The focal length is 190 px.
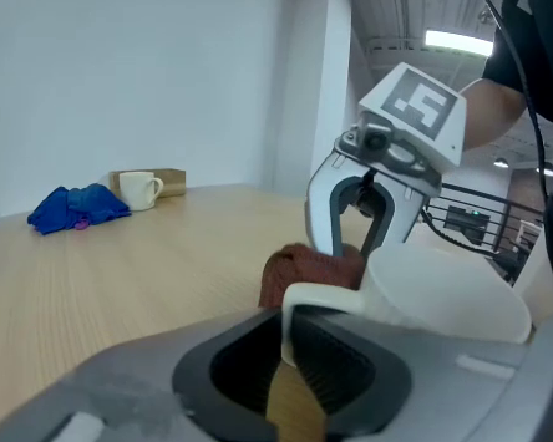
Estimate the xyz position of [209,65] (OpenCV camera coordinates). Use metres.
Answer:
(-0.264, -0.608, 0.580)

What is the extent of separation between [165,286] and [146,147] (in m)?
0.563

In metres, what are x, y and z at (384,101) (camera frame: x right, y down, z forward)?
(0.090, -0.099, 0.127)

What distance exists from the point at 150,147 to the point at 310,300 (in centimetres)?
69.1

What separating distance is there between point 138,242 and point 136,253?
0.039 m

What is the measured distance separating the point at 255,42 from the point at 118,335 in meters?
1.099

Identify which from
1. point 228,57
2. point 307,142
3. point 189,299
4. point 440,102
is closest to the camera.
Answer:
point 440,102

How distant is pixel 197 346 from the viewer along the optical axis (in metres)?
0.063

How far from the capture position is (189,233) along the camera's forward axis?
32.2 centimetres

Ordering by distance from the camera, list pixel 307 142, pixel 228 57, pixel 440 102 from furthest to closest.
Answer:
pixel 307 142, pixel 228 57, pixel 440 102

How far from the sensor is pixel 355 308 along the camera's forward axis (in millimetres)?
97

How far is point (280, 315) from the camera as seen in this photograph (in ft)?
0.332

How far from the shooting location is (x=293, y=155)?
3.162ft

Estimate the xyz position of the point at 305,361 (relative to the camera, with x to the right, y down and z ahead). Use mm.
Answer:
(16, 78, 90)

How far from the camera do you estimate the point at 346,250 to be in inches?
5.39

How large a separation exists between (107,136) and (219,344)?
2.213ft

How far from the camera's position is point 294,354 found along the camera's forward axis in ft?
0.329

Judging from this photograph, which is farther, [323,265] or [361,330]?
[323,265]

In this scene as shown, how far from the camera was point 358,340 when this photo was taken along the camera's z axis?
0.216ft

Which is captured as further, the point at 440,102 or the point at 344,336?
the point at 440,102

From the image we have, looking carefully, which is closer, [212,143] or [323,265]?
[323,265]

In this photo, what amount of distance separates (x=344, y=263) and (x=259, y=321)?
67 millimetres

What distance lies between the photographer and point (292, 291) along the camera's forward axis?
0.338 feet
